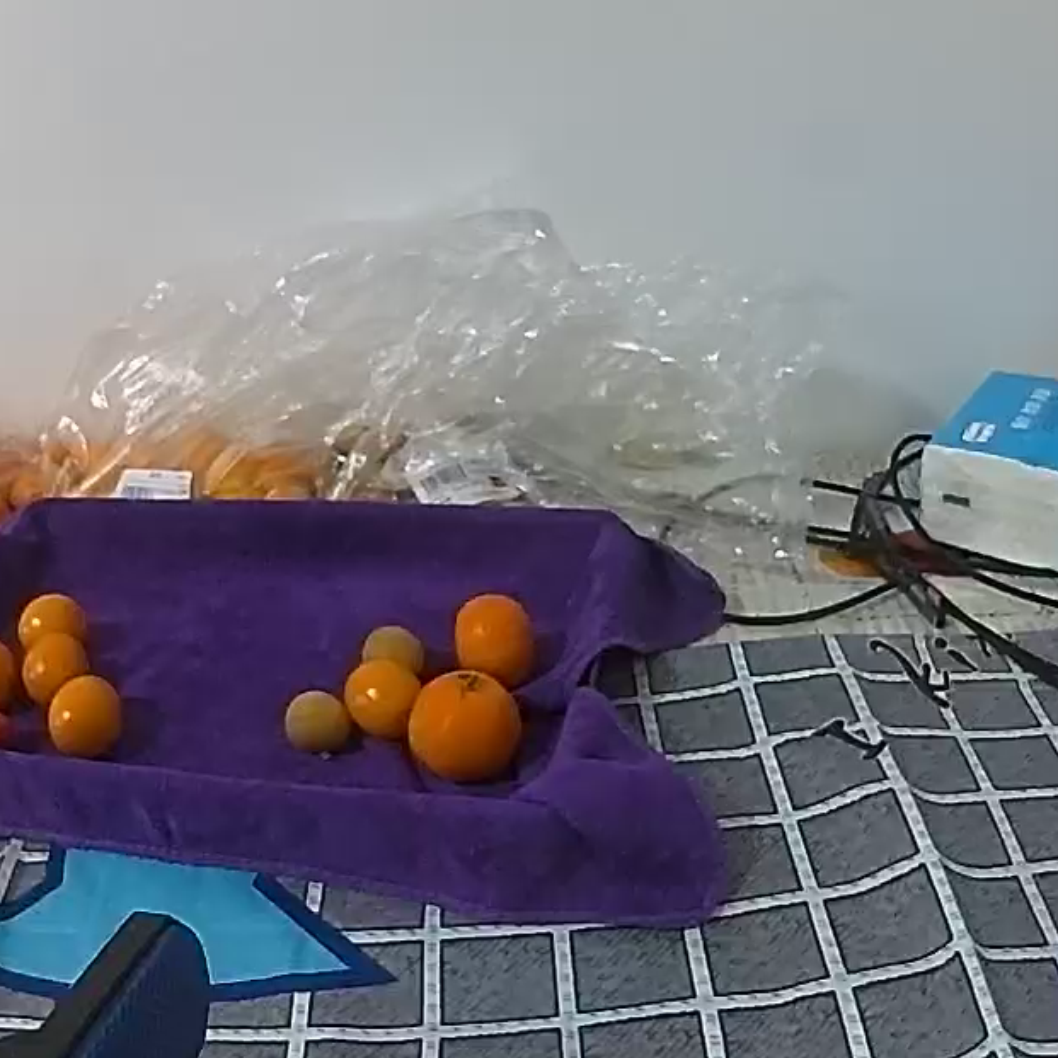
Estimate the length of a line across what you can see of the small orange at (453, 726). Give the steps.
Physical span: about 4.2 cm
Edge pixels: (408, 726), (520, 726)
Apparent span = 520 - 408 = 112 px
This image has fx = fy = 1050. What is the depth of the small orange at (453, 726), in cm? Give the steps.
Depth = focal length * physical span / apparent span = 1050 * 4.2 / 112 = 39.4 cm
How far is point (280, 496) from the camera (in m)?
0.548
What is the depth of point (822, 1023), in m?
0.302
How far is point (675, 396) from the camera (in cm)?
57.1
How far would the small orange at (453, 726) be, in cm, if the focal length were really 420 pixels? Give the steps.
Depth = focal length * physical span / apparent span = 420 * 4.2 / 112 = 15.8 cm
